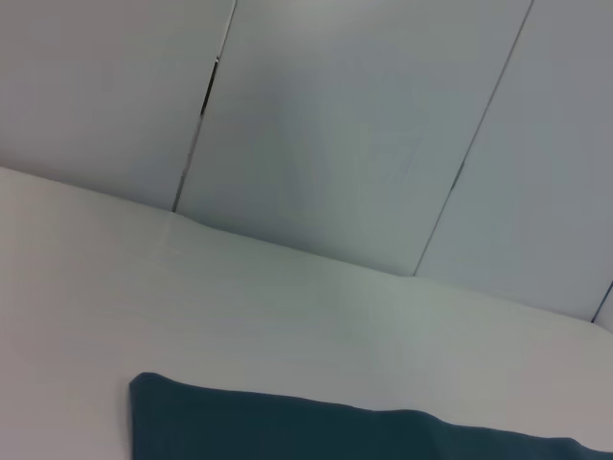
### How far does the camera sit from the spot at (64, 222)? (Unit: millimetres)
671 mm from the camera.

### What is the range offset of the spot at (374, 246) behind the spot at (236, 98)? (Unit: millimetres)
I'd say 120 mm.

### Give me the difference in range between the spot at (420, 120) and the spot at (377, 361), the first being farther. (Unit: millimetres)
Something like 255 mm.

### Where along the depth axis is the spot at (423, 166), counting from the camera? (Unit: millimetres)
About 889 mm from the camera.

